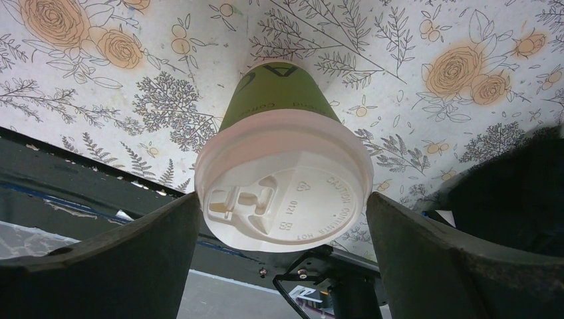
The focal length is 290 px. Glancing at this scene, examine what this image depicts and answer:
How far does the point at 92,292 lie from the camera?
66 millimetres

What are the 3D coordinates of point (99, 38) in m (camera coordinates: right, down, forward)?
(-0.129, -0.087, 0.197)

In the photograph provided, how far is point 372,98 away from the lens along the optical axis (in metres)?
0.240

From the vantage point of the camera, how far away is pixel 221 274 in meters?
0.395

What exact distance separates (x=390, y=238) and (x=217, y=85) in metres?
0.170

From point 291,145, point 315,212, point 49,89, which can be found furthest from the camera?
point 49,89

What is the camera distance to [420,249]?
9.0cm

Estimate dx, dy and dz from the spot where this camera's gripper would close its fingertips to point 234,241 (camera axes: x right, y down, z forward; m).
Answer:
(-0.026, 0.023, 0.002)

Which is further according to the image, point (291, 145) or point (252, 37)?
point (252, 37)

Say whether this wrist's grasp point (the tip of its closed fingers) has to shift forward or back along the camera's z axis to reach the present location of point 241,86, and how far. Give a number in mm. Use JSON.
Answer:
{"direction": "forward", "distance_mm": 43}

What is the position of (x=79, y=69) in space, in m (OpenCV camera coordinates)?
(-0.151, -0.069, 0.210)

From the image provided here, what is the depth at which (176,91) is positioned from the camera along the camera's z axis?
8.89 inches

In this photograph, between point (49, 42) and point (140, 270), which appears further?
point (49, 42)

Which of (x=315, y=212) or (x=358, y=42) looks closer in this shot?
(x=315, y=212)

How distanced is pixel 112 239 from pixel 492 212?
31.2cm

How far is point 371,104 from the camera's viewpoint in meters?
0.243

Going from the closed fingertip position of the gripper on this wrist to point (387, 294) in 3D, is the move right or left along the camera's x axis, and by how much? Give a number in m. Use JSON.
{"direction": "right", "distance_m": 0.044}

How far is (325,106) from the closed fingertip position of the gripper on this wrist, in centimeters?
5.7

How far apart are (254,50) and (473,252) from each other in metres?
0.186

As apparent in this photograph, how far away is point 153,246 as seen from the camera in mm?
97

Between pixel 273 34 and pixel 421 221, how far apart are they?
0.529 feet

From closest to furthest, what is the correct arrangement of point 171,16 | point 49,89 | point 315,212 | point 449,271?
point 449,271, point 315,212, point 171,16, point 49,89

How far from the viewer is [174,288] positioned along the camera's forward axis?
0.372ft

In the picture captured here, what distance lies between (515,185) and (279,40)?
256 mm

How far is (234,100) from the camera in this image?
0.183 meters

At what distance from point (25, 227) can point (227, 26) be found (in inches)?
12.43

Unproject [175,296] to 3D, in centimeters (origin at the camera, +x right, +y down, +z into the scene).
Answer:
(-4.4, 5.4, 11.6)
